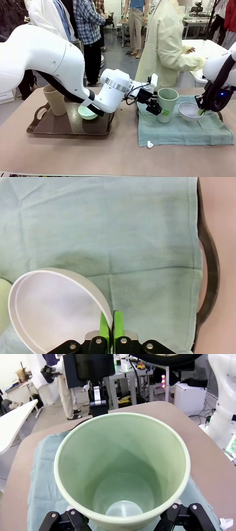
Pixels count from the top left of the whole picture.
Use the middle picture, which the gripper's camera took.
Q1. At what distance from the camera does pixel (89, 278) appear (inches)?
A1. Estimated at 7.5 inches.

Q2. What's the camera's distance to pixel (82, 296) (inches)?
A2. Roughly 6.3 inches from the viewpoint.

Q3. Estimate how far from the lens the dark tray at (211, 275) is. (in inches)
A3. Approximately 5.7 inches.

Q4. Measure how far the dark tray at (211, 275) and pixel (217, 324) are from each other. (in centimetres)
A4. Around 9.6 centimetres, point to point.

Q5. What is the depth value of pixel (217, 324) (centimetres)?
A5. Close to 19.4 centimetres.

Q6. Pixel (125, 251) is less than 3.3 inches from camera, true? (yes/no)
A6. No.

